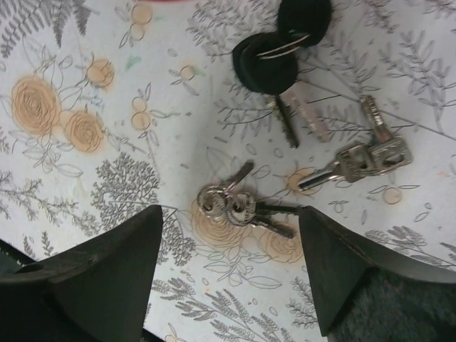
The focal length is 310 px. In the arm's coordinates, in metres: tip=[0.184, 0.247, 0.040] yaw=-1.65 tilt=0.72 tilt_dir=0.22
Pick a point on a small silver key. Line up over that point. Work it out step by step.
Small silver key: pixel (390, 151)
Going straight down, the gripper lands at: (246, 194)
Error right in the image ≈ 0.076 m
Error up in the image ≈ 0.028 m
Image right, in the arm's axes = (cos(yaw), sin(yaw)) = (cos(-1.65), sin(-1.65)) = (-0.079, -0.997)
Image up, in the arm's axes = (-sin(yaw), cos(yaw)) = (0.997, -0.079)
Move = error right × image right + error up × image up = 0.076 × (-0.079, -0.997) + 0.028 × (0.997, -0.079) = (0.022, -0.078) m
Target = tip + move = (0.184, 0.247) + (0.022, -0.078) = (0.206, 0.169) m
Length of the move = √(0.022² + (-0.078)²) = 0.081 m
Lined up to begin with (within 0.02 m)? 0.081 ≥ 0.02, so no
